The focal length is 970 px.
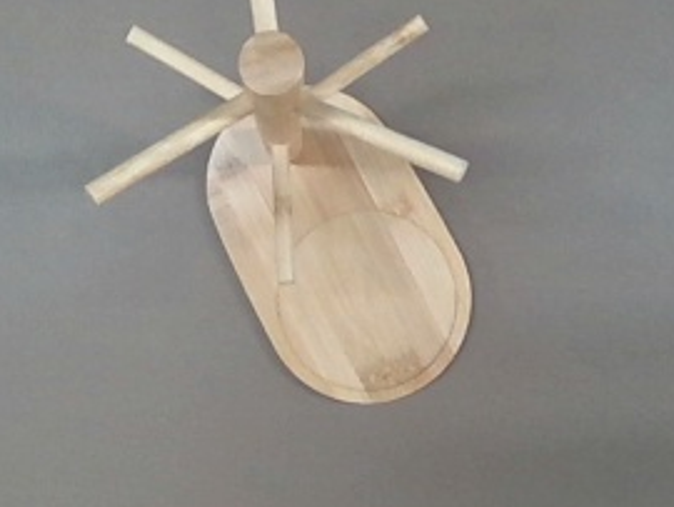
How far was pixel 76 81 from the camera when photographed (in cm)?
64.0

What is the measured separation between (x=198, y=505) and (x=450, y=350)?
0.652 feet

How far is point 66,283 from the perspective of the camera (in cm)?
64.0

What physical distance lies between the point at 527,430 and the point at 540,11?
0.282m

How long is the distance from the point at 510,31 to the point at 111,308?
1.064 feet

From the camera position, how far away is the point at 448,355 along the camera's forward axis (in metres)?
0.644

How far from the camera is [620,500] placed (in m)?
0.659

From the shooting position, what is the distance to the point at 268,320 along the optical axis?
0.640 meters

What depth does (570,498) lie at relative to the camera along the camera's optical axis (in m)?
0.658

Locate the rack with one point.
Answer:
(328, 216)

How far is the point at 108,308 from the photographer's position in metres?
0.641

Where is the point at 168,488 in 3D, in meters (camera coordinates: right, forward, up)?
(-0.113, 0.644, -0.158)

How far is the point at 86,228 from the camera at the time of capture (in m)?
0.641

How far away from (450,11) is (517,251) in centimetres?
16.6

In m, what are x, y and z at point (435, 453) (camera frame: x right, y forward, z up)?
(0.067, 0.653, -0.136)
